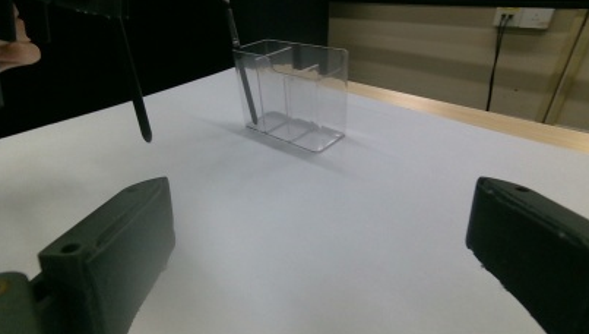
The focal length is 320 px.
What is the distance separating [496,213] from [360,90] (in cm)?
51.5

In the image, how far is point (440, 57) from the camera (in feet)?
4.554

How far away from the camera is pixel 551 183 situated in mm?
286

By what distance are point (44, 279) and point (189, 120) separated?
0.423m

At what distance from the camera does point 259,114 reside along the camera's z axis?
389mm

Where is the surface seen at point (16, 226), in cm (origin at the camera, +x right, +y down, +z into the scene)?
(-25.4, 5.4, 28.5)

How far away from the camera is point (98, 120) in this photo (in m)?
0.479

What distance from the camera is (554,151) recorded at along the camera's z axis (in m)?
0.328

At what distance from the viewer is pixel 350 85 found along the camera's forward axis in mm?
593

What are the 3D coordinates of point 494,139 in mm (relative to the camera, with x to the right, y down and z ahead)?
(225, -30, 356)

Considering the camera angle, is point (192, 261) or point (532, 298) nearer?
point (532, 298)

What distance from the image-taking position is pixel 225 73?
638 millimetres

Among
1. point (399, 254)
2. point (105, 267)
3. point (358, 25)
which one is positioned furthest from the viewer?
point (358, 25)

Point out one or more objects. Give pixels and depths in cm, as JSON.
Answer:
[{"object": "organizer", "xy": [297, 87], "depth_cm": 32.6}]

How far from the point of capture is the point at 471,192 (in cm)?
28.3

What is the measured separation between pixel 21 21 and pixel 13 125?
0.624 metres

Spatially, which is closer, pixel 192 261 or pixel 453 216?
pixel 192 261

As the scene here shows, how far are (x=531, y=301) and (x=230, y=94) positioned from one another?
511mm
